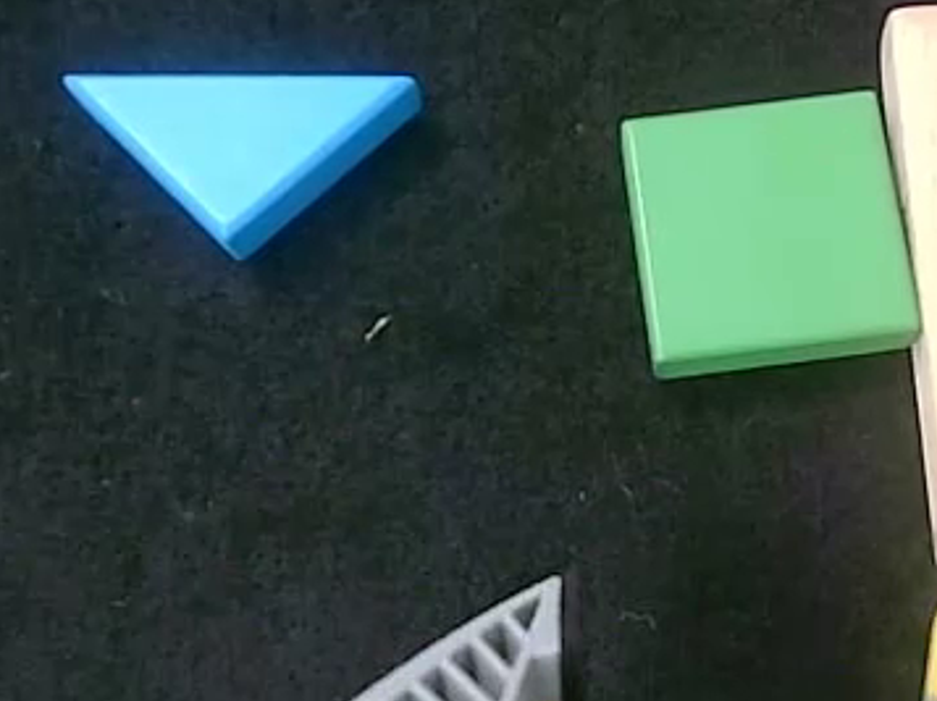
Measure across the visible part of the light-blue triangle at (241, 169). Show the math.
Physical size ≈ 2.5 cm
Endpoints: (241, 74), (241, 258)
Size in the image = 258 − 74 = 184 px
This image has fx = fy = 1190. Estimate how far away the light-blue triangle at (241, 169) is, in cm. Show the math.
Depth = focal length × physical size / size in the image = 1190 × 2.5 / 184 = 16.2 cm
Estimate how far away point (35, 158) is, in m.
0.167
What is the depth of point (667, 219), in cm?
15.6
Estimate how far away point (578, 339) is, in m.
0.161
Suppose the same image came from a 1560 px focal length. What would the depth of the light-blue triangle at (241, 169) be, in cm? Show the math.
Depth = focal length × physical size / size in the image = 1560 × 2.5 / 184 = 21.2 cm
